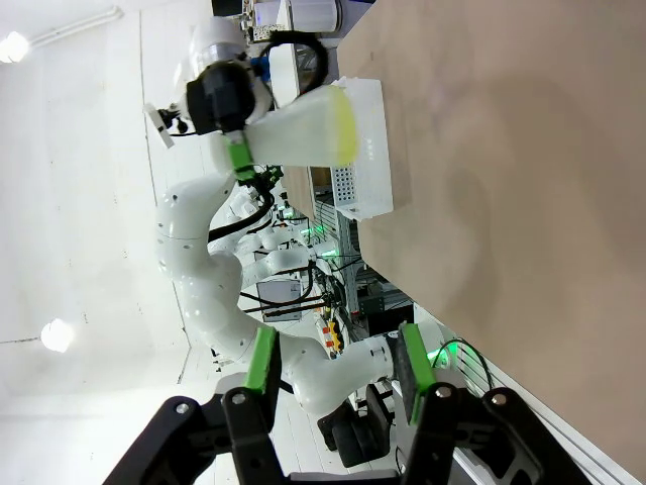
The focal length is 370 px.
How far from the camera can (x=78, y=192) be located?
3943mm

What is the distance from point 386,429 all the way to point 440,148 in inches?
100.66

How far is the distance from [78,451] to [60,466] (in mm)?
294

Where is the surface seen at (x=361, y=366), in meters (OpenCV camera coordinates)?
(0.085, 0.278, 0.831)

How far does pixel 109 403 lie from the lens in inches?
138.75

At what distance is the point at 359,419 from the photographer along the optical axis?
2.763m

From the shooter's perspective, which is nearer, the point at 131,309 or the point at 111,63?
the point at 111,63

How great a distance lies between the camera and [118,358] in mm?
4360

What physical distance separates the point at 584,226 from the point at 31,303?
19.322 feet

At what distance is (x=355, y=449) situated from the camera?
247.7 centimetres

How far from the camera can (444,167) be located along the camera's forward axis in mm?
508

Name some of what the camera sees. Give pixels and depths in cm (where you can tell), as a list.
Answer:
- flask [298, 127]: 41.2 cm
- tray [366, 153]

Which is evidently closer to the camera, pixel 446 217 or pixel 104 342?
pixel 446 217

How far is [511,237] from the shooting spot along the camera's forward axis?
0.389 metres

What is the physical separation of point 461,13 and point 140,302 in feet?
16.287

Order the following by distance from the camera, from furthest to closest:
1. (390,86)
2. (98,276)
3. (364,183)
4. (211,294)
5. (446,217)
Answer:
(98,276) → (211,294) → (364,183) → (390,86) → (446,217)

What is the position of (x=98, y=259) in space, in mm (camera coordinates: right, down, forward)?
(-3006, 142, 4182)

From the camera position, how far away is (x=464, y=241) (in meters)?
0.494
